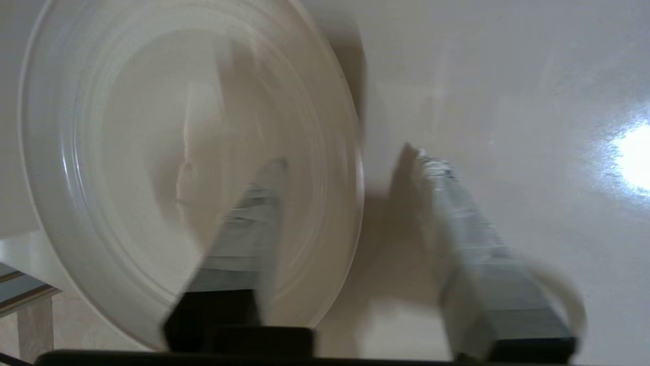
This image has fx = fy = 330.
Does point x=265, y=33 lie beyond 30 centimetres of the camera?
no

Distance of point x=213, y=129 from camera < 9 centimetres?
no

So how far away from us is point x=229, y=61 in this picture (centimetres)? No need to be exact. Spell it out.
fifteen centimetres

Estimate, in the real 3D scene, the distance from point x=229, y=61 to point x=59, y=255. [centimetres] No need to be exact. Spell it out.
fourteen centimetres

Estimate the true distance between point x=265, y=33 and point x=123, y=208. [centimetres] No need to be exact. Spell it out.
thirteen centimetres

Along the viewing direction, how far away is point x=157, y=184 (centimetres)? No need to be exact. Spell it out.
eighteen centimetres

